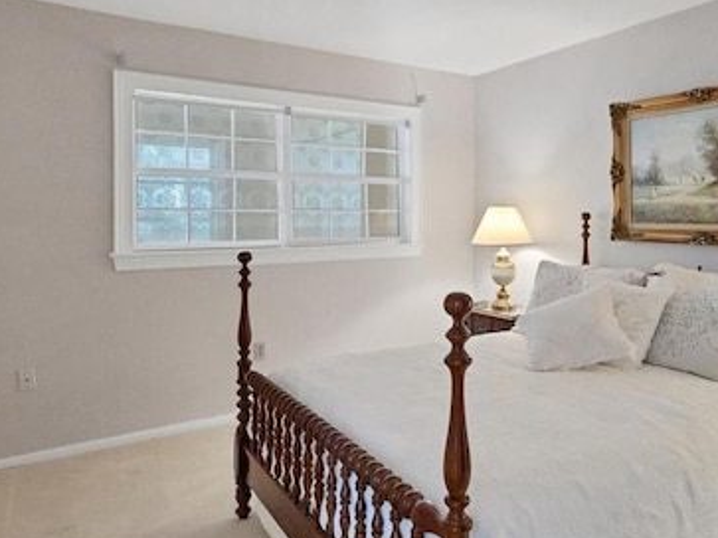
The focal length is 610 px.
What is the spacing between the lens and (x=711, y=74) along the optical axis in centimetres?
297

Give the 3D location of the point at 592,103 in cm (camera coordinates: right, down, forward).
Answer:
(151, -107, 370)

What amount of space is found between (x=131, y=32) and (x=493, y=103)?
8.39 ft

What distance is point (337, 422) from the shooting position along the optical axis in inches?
85.5

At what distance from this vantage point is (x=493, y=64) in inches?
172

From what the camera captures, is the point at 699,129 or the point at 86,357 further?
the point at 86,357

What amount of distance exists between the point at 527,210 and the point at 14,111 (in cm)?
318

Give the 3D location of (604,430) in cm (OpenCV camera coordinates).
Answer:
(76, 50, 184)

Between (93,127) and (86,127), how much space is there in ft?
0.13

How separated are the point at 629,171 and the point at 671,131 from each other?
13.7 inches

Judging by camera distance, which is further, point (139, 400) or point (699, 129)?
point (139, 400)

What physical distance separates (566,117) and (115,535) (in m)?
3.40

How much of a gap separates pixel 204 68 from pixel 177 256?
1168 millimetres

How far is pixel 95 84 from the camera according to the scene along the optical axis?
11.7ft

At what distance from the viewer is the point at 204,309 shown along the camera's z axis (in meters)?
3.95

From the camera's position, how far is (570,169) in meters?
3.90

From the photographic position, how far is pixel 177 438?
3838 mm

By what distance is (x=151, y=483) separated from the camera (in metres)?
3.22

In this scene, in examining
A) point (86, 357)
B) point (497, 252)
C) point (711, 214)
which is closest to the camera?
point (711, 214)

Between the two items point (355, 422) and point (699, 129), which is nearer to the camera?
point (355, 422)

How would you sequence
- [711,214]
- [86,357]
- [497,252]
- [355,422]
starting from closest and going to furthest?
[355,422] → [711,214] → [86,357] → [497,252]

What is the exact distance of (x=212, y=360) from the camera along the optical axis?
13.1ft

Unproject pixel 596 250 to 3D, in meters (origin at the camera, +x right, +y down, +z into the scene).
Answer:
(1.53, -0.12, 3.73)
